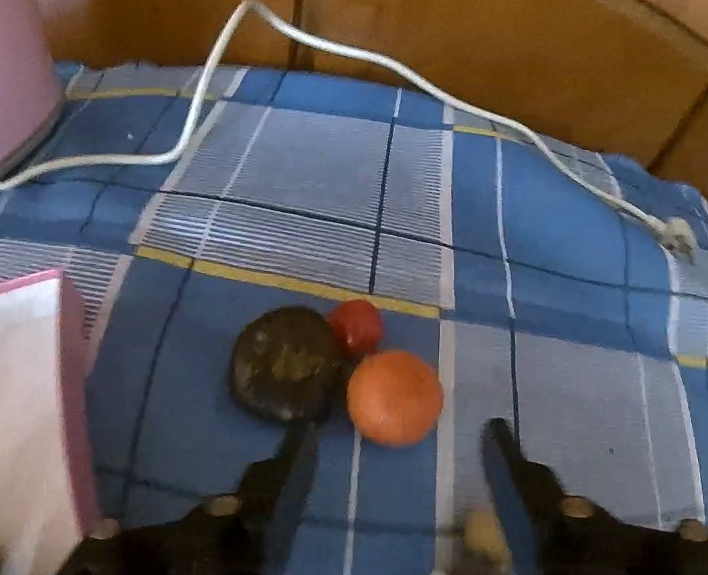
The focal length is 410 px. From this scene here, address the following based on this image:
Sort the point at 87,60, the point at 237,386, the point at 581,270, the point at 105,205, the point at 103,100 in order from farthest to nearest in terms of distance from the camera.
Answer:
1. the point at 87,60
2. the point at 103,100
3. the point at 581,270
4. the point at 105,205
5. the point at 237,386

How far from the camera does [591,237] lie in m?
0.248

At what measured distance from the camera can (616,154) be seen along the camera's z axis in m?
0.355

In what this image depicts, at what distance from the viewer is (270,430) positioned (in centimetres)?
16.5

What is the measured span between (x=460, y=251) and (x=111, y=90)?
32.4 cm

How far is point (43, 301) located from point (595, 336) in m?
0.304

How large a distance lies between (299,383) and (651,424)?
20.6cm

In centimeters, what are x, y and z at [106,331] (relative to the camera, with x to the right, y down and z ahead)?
(-12.2, 1.9, 17.5)

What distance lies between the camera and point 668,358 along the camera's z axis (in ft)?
0.718

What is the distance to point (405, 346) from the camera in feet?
0.655

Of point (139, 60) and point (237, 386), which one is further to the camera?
point (139, 60)

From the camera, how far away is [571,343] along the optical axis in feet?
0.702

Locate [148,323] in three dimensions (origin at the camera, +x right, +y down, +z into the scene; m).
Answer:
(-0.100, 0.016, 0.181)

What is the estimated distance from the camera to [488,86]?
33.0 cm

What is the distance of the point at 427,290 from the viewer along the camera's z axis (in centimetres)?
22.0

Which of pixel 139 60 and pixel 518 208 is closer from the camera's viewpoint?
pixel 518 208

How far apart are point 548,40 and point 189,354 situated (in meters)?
0.359

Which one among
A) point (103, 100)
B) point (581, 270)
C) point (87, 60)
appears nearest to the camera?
point (581, 270)

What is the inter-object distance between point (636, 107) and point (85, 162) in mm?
475

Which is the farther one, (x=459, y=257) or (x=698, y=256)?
(x=698, y=256)

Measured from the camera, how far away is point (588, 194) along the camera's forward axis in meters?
0.258

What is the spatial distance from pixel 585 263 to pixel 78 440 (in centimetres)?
30.2

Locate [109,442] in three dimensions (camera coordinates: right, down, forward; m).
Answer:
(-0.109, 0.064, 0.148)
